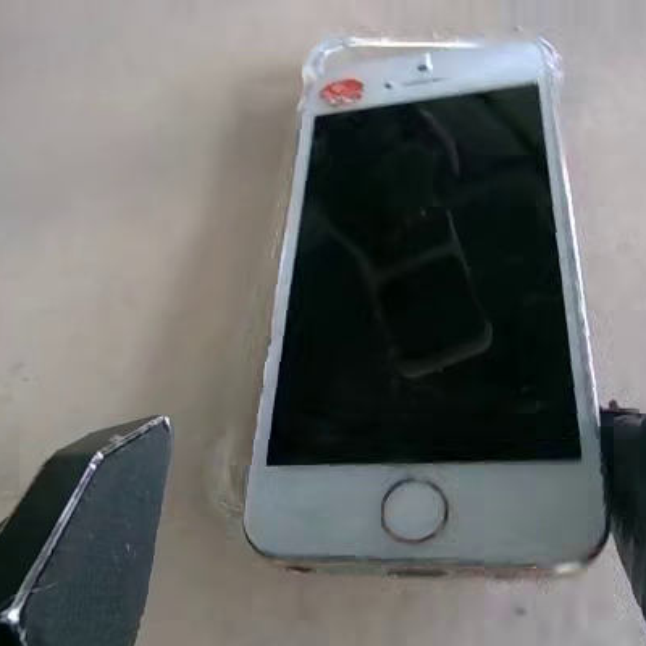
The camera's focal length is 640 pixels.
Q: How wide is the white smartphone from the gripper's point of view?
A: 5.5 centimetres
